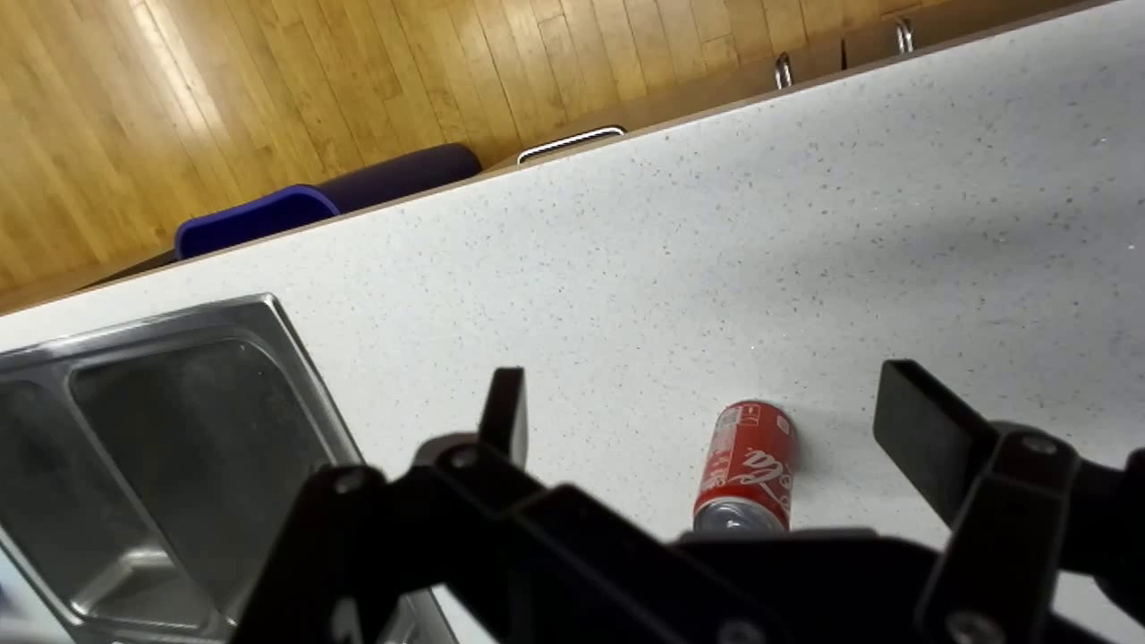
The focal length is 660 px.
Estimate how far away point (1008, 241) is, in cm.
36.4
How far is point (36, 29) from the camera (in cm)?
192.7
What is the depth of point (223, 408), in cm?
70.0
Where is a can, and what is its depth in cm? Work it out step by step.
Pixel: (745, 484)
Edges: (706, 464), (791, 469)
Apparent span = √((791 − 706)² + (469 − 464)²) = 85 px
Real span ≈ 5.2 cm
Depth = focal length × real span ÷ apparent span = 660 × 5.2 ÷ 85 = 40.4 cm
